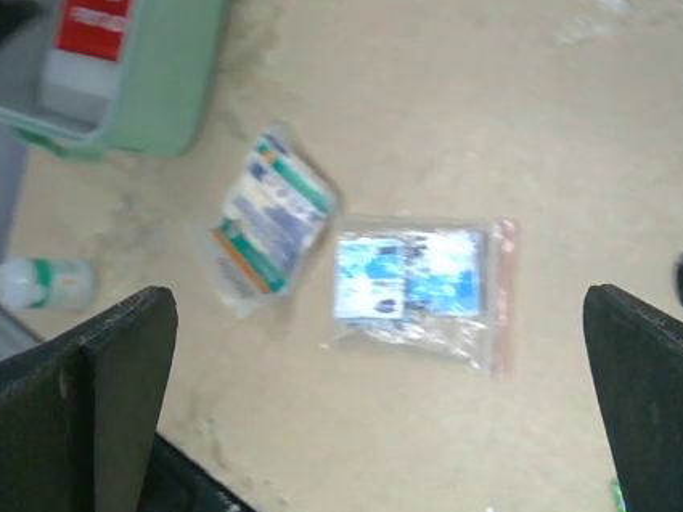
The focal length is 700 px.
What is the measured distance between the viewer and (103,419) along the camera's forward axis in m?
0.114

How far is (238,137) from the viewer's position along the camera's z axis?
0.540 m

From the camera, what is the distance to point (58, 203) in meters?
0.694

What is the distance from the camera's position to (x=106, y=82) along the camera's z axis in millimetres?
630

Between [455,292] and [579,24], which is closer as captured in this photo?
[579,24]

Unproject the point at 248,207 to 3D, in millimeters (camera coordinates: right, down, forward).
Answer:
(-67, -36, 514)

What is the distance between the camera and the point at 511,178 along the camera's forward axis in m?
0.399

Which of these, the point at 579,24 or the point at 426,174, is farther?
the point at 426,174

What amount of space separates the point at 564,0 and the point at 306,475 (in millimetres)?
349

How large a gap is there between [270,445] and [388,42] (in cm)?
29.4

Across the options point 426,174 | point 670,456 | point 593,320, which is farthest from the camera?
point 426,174

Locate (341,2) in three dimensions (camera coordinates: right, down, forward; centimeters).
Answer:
(0.0, -17.7, 48.0)

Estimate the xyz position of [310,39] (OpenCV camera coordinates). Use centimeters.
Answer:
(-2.1, -15.5, 49.6)

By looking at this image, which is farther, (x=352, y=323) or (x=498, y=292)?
(x=352, y=323)

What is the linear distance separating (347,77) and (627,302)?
0.377m

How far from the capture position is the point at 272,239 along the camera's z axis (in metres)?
0.502

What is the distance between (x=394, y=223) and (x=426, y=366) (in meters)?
0.092

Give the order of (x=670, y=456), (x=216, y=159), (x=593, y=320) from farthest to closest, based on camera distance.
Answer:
(x=216, y=159) > (x=593, y=320) > (x=670, y=456)

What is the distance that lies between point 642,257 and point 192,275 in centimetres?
35.0

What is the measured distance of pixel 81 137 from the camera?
20.70 inches

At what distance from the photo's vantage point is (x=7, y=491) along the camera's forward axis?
0.285ft

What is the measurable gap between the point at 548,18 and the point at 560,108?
53 millimetres

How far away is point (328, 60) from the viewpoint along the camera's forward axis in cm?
48.6
